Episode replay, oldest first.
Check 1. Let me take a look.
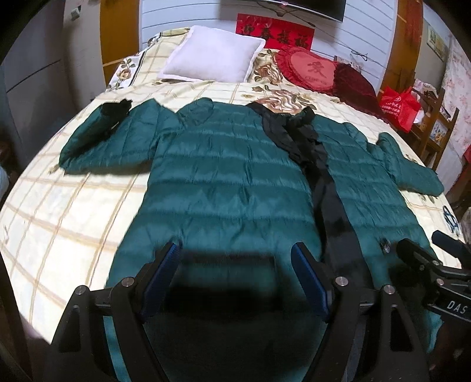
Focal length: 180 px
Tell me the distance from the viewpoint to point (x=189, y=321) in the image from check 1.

Estimated at 11.4 cm.

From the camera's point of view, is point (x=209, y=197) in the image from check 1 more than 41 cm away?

no

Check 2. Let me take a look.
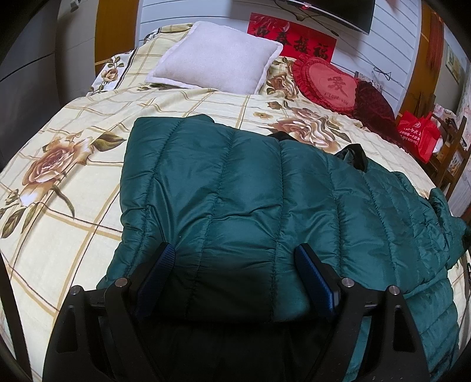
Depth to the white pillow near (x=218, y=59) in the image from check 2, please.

I'd say 47.1 cm.

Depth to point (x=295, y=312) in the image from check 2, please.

The camera is 8.0 cm from point (x=295, y=312) in the image from check 2.

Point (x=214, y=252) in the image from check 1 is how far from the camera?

16.0 cm from the camera.

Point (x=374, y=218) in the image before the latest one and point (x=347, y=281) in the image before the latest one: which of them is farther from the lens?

That would be point (x=374, y=218) in the image before the latest one.

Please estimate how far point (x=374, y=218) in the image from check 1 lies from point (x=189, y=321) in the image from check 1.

About 25.4 cm, straight-line.

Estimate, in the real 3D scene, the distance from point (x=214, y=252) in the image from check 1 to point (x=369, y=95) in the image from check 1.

The distance is about 141.6 cm.

